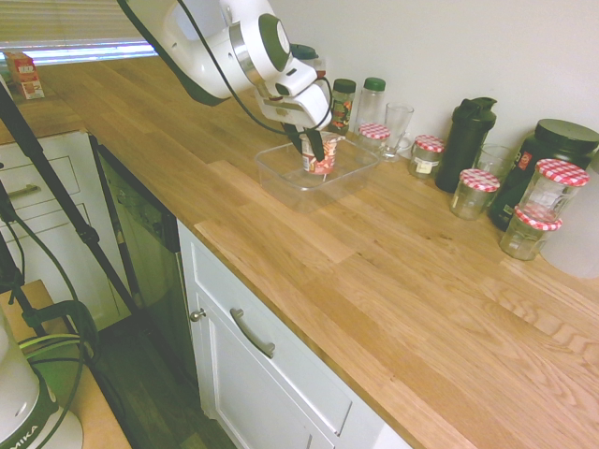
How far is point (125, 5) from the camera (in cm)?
42.0
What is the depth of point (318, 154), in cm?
78.1
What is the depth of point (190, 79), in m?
0.561
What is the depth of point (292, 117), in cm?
72.8
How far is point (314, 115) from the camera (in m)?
0.661
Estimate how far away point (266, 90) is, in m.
0.677
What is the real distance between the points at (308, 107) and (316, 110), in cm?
1.9
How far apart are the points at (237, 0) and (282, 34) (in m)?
0.085
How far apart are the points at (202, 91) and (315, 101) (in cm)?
19.7
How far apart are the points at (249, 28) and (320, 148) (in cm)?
29.6
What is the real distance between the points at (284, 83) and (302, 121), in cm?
8.9
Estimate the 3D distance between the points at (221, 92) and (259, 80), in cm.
6.4
